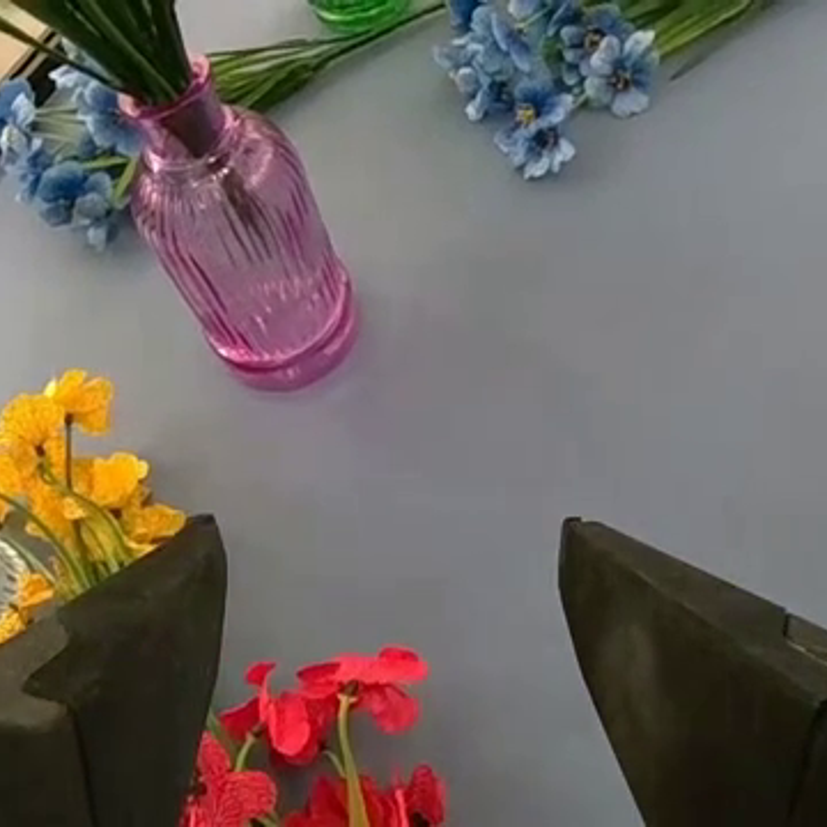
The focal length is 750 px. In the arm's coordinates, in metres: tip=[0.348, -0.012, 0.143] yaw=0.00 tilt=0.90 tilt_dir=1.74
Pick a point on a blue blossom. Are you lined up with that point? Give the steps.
Blue blossom: pixel (625, 60)
Spot straight below the gripper: (457, 716)
Gap right in the image ≈ 0.098 m
Gap up in the image ≈ 0.263 m
Image right, in the arm's axes = (cos(yaw), sin(yaw)) = (cos(0.00), sin(0.00)) = (1.000, 0.000)
Image up, in the arm's axes = (-sin(yaw), cos(yaw)) = (0.000, 1.000)
Move = gap right × image right + gap up × image up = 0.098 × (1.000, 0.000) + 0.263 × (0.000, 1.000) = (0.098, 0.263) m
Goal = tip + move = (0.348, -0.012) + (0.098, 0.263) = (0.446, 0.251) m
Length of the move = √(0.098² + 0.263²) = 0.281 m
Lined up (within 0.02 m)? 0.281 ≥ 0.02, so no
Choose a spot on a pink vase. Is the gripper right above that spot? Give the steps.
Pink vase: pixel (226, 217)
Spot straight below the gripper: (457, 716)
Gap right in the image ≈ -0.056 m
Gap up in the image ≈ 0.137 m
Image right, in the arm's axes = (cos(yaw), sin(yaw)) = (cos(0.00), sin(0.00)) = (1.000, 0.000)
Image up, in the arm's axes = (-sin(yaw), cos(yaw)) = (0.000, 1.000)
Move = gap right × image right + gap up × image up = -0.056 × (1.000, 0.000) + 0.137 × (0.000, 1.000) = (-0.056, 0.137) m
Goal = tip + move = (0.348, -0.012) + (-0.056, 0.137) = (0.292, 0.125) m
Length of the move = √((-0.056)² + 0.137²) = 0.148 m
Lined up (within 0.02 m)? 0.148 ≥ 0.02, so no
